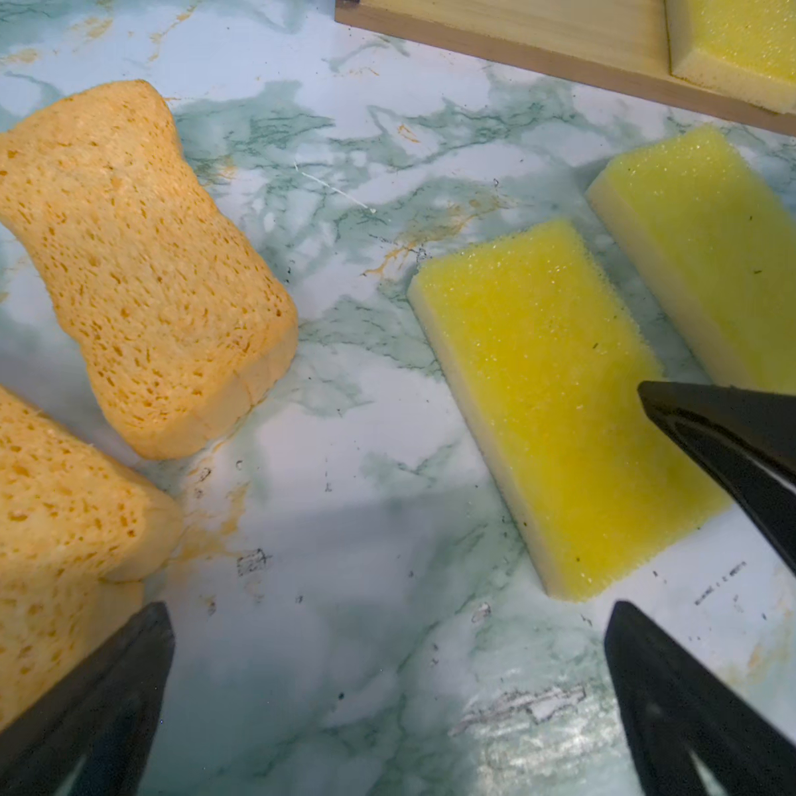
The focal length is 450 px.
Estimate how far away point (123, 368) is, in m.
0.120
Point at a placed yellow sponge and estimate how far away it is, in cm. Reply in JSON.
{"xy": [741, 45], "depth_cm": 22.8}
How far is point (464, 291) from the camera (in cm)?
16.2
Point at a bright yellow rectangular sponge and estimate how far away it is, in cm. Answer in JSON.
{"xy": [546, 357], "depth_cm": 15.9}
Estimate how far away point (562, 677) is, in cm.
14.3
